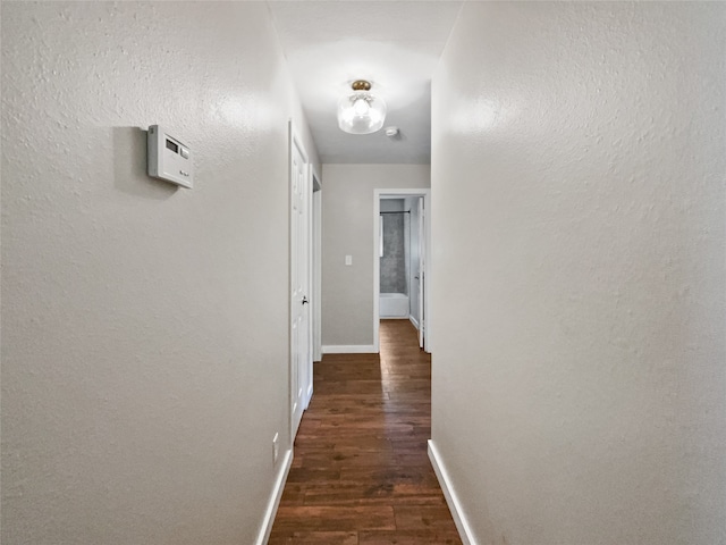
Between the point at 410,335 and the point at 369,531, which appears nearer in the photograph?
the point at 369,531

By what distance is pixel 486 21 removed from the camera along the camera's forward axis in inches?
49.3

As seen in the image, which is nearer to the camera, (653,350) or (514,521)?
(653,350)

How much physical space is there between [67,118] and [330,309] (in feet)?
12.5

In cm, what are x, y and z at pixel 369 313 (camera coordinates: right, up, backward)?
(7, -50, -425)

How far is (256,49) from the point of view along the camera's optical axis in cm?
136

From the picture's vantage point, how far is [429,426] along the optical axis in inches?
97.9

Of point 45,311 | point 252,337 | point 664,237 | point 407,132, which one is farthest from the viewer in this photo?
point 407,132

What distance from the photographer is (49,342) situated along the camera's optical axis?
46 centimetres

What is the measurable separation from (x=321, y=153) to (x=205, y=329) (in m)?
3.11

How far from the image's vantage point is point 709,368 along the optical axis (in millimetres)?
492

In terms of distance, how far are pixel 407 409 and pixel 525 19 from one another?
2510mm

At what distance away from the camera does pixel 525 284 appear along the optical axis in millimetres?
984

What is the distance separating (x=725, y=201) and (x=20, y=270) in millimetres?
892

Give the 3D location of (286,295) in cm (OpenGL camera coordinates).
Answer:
(-42, -13, -195)

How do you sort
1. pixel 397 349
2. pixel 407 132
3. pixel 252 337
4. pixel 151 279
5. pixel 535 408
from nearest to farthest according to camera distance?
pixel 151 279 → pixel 535 408 → pixel 252 337 → pixel 407 132 → pixel 397 349

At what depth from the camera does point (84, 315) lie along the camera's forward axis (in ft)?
1.70

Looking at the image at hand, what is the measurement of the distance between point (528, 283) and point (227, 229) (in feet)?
2.92

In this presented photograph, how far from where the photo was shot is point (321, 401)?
9.51ft

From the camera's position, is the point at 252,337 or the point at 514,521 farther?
the point at 252,337

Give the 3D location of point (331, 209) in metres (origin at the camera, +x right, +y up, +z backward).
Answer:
(-0.36, 0.74, -4.13)

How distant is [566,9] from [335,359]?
368cm

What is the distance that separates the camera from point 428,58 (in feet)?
6.13
